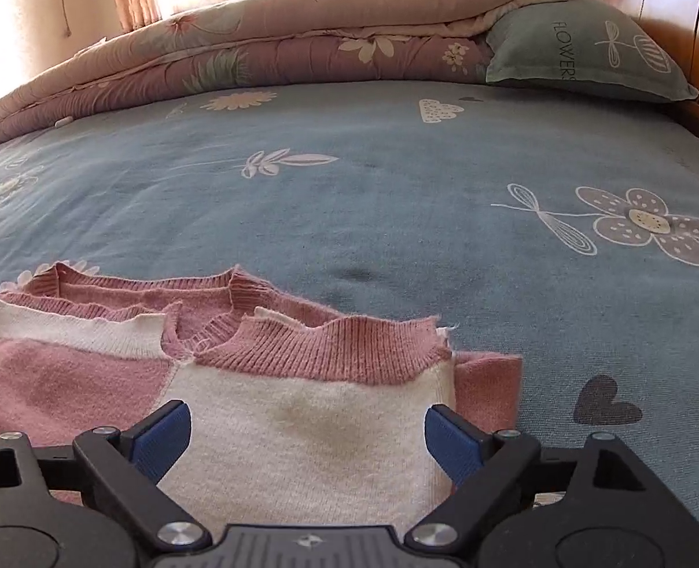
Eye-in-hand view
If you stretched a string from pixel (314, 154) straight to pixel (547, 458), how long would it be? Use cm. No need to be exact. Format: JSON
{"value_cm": 47}
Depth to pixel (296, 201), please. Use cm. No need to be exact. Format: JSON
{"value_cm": 41}
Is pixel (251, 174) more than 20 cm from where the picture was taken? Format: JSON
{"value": true}
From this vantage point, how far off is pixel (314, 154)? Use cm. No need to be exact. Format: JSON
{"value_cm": 50}
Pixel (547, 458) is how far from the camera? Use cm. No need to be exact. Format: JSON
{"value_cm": 8}
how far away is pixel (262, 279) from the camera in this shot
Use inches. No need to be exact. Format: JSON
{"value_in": 12}
